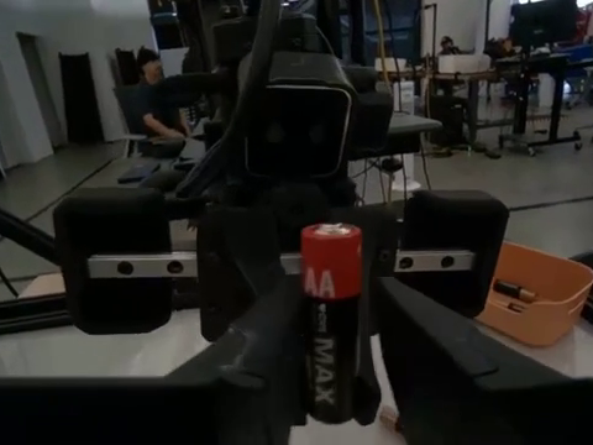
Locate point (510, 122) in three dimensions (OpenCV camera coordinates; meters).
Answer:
(2.505, -1.163, 4.666)

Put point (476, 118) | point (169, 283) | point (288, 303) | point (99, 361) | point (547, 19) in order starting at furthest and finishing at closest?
point (476, 118), point (547, 19), point (99, 361), point (169, 283), point (288, 303)

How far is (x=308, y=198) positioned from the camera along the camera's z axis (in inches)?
7.01

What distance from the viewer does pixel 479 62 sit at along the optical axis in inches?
172.11

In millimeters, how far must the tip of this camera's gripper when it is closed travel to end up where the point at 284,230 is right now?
64

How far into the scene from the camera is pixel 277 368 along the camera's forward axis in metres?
0.068

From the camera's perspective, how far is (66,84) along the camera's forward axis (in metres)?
5.347

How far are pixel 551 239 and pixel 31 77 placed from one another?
6052 mm

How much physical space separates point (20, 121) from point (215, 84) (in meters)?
6.042

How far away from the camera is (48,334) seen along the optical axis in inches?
19.64

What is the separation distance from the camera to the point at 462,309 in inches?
7.54

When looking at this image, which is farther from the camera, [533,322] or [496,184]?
[496,184]

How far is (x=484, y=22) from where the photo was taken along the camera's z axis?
4828mm

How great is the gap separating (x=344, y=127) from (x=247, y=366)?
0.449 ft

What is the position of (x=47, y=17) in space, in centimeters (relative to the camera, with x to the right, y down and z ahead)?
(-320.7, -263.2, 514.7)

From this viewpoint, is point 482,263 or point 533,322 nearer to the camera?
point 482,263

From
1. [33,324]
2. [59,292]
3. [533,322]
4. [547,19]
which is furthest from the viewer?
[547,19]

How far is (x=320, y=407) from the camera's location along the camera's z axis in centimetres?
10.0

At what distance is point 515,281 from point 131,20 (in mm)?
6003

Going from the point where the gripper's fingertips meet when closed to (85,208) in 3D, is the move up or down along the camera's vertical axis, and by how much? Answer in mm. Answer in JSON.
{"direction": "up", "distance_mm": 25}

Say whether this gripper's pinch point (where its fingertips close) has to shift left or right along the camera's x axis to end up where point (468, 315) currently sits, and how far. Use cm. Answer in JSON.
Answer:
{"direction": "right", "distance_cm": 7.2}

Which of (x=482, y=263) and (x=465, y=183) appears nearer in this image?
(x=482, y=263)

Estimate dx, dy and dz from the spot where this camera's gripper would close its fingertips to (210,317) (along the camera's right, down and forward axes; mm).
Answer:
(-46, 19, 52)

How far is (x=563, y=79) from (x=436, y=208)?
5034 mm

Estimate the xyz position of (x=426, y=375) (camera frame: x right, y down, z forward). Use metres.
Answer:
(0.024, 0.028, 0.073)

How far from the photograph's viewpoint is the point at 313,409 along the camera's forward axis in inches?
3.98

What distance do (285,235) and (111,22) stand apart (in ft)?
20.366
